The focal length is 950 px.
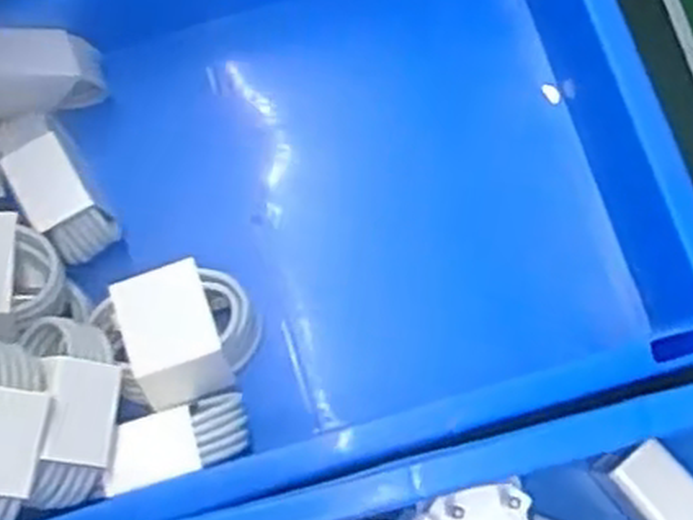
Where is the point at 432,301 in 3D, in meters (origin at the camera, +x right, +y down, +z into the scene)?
(0.035, 0.017, 0.396)

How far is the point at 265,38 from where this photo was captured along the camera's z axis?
0.41 meters

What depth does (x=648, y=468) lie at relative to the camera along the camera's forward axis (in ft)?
1.18

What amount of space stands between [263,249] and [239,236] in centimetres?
1.2

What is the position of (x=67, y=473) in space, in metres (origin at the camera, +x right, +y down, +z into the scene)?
(-0.097, 0.074, 0.332)

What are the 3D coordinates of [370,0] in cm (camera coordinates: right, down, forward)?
(1.0, -11.3, 40.8)

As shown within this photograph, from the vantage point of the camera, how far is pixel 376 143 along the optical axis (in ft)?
1.35

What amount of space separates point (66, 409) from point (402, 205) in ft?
0.53

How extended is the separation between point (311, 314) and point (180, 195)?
76 millimetres

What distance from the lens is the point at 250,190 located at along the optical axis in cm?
40.5

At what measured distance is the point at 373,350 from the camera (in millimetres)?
389

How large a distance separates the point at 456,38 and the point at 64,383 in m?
0.22

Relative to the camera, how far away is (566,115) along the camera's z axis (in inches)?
16.00

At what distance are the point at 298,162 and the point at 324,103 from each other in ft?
0.09

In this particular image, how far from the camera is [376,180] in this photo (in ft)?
1.34

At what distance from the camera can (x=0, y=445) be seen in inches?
12.61

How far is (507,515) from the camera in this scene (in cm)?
32.4
